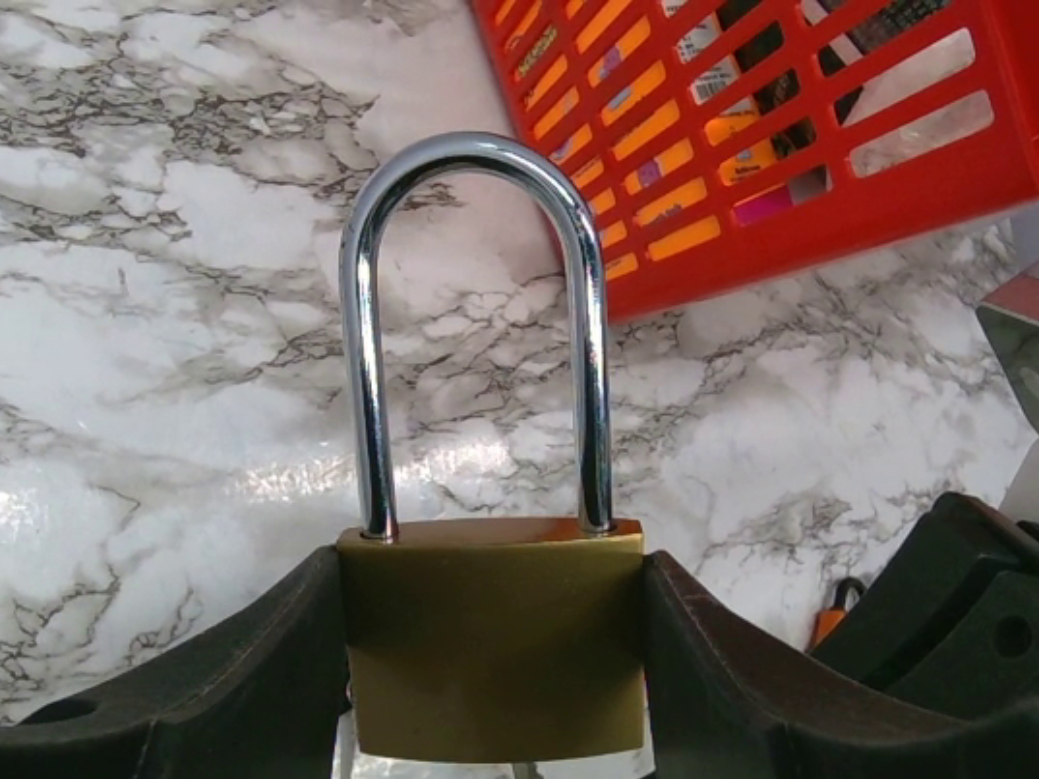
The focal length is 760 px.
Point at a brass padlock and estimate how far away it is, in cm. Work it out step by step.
Location: (490, 627)
Endpoints: (484, 133), (492, 762)
Size in the image = sqrt((492 - 484)**2 + (762 - 133)**2) = 629 px
Actual size ~ 11.4 cm
Distance from the camera = focal length * actual size / size in the image = 760 * 11.4 / 629 = 13.8 cm
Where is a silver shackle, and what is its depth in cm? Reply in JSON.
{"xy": [451, 153], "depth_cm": 12.4}
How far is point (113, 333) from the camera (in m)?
0.265
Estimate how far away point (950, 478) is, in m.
0.552
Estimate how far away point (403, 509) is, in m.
0.317
